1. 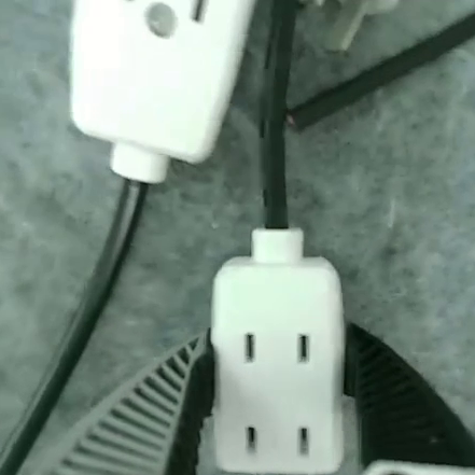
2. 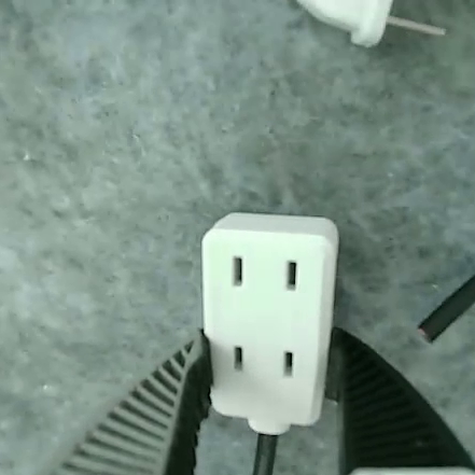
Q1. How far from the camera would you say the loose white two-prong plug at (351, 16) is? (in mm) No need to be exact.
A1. 103 mm

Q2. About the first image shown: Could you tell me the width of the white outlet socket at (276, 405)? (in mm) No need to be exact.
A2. 29 mm

